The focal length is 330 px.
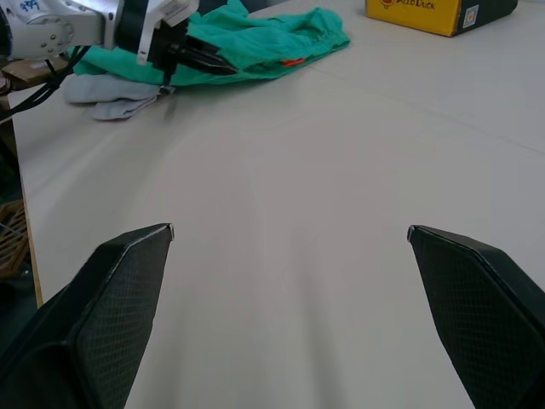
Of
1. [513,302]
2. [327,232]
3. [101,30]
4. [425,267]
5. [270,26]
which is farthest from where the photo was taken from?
[270,26]

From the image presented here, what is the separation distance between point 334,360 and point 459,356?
109mm

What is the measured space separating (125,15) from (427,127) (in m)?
0.328

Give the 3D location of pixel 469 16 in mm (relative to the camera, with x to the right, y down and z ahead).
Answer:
(279, -256, 456)

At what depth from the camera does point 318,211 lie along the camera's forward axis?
0.254 m

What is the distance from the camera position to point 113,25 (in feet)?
1.147

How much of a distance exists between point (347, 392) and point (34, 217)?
1.082 ft

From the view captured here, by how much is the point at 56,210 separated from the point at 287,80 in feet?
1.031

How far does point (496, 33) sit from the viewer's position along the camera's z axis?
43.9 cm

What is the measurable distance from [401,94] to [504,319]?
0.352 m

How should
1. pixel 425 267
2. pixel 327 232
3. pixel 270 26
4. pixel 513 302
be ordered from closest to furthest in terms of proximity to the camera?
pixel 513 302
pixel 425 267
pixel 327 232
pixel 270 26

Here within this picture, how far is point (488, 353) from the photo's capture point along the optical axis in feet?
0.216

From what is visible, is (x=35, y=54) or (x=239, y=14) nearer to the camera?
(x=35, y=54)

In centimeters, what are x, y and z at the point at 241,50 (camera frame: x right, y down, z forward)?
(-3.9, -21.0, 46.5)

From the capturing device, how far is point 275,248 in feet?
0.776

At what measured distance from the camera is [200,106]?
0.436 meters

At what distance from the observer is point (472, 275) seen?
70mm

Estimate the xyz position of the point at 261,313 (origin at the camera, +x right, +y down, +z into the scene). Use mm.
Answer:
(-5, 69, 202)

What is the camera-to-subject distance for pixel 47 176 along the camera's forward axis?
1.256 feet

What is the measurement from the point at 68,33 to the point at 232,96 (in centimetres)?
19.0

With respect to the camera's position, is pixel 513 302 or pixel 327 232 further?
pixel 327 232

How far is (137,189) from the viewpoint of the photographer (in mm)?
330
